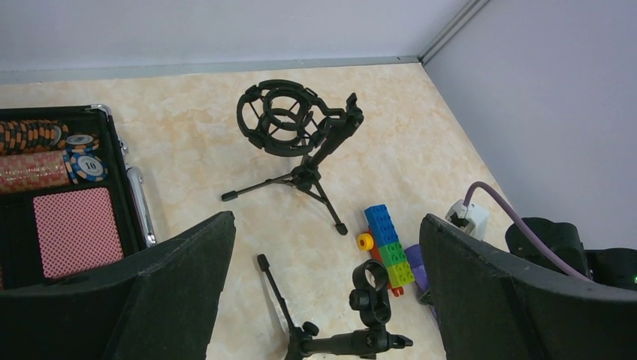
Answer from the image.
In the left-right direction, the black tripod stand seen at 363,343 is displaced from the claw by 3.5 centimetres to the right.
